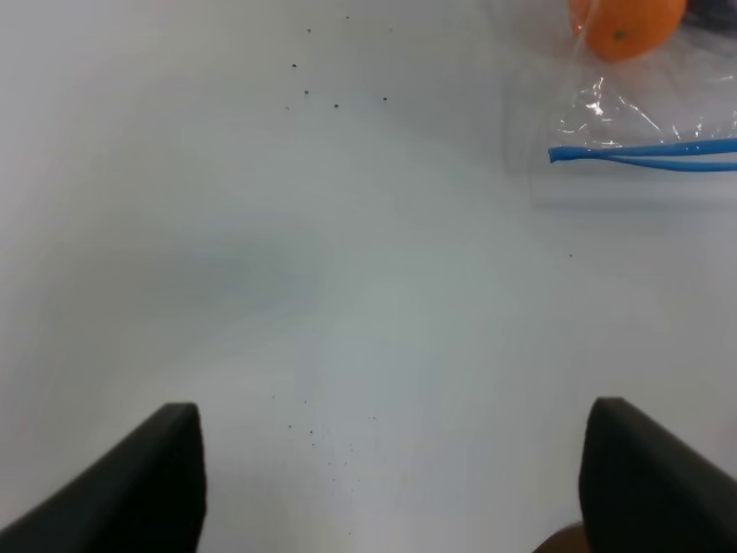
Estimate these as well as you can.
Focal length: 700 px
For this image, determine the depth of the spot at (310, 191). It's about 0.447 meters away.
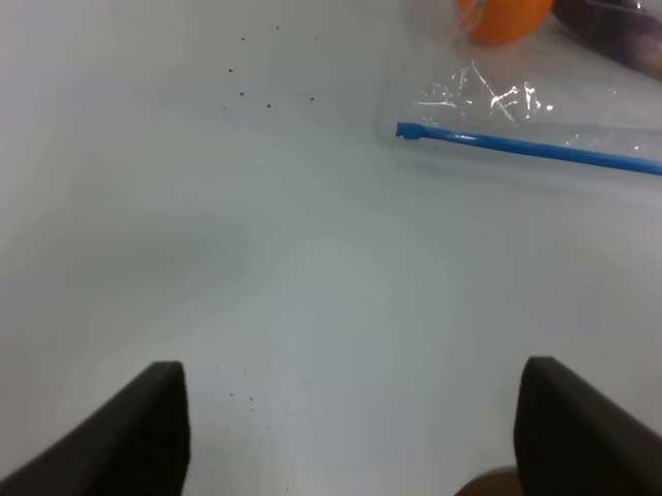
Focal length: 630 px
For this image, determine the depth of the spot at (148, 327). It's about 0.381 meters away.
